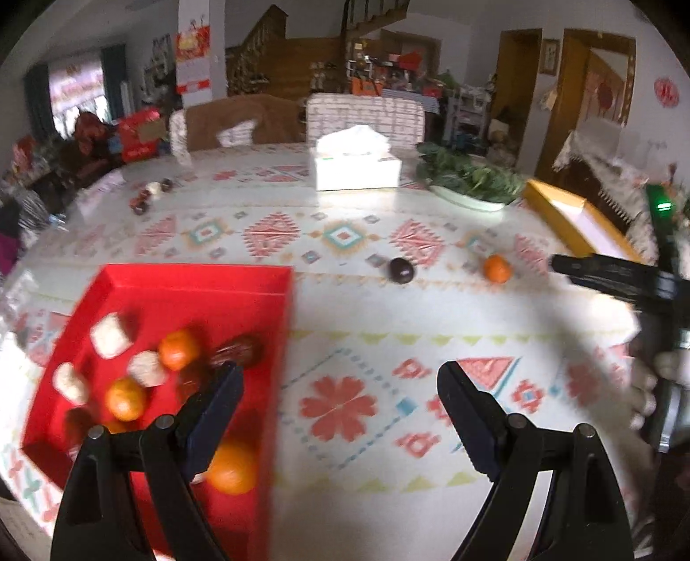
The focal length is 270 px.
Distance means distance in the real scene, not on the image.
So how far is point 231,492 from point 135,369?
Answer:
The vector from point 231,492 to point 135,369 has a length of 12.2 cm.
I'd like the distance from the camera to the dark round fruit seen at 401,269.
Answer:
From where the picture was taken, the dark round fruit seen at 401,269 is about 25.9 cm away.
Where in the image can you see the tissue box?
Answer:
355,167
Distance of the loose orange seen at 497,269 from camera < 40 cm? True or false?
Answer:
True
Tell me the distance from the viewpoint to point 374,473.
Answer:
Seen from the camera, point 374,473 lies at a depth of 14.3 cm.
